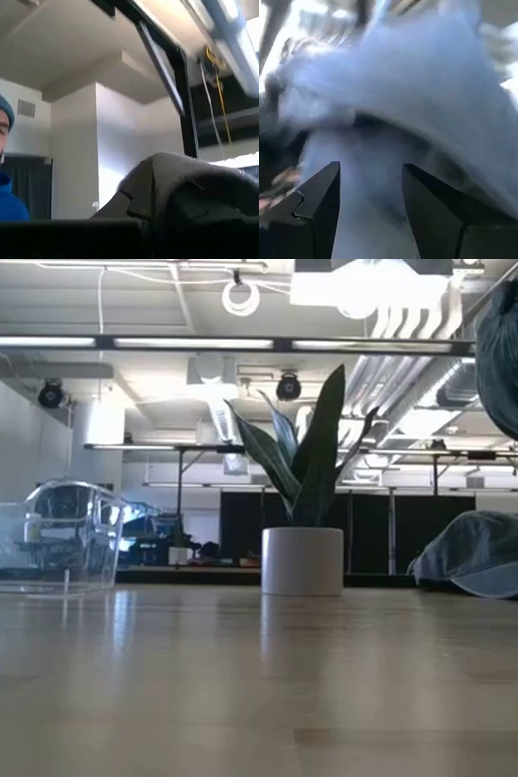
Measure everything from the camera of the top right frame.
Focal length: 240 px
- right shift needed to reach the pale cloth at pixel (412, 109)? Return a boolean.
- true
